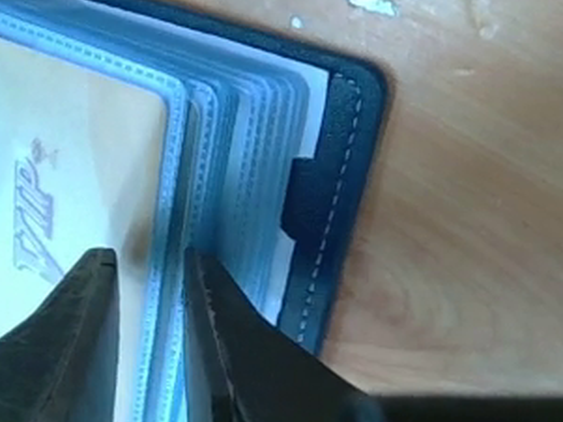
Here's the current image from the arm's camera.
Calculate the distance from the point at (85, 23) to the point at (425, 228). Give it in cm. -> around 7.0 cm
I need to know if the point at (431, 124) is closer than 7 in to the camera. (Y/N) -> Y
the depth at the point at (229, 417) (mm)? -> around 74 mm
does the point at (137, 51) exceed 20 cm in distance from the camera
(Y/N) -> N
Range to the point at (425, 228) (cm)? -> around 14.0 cm
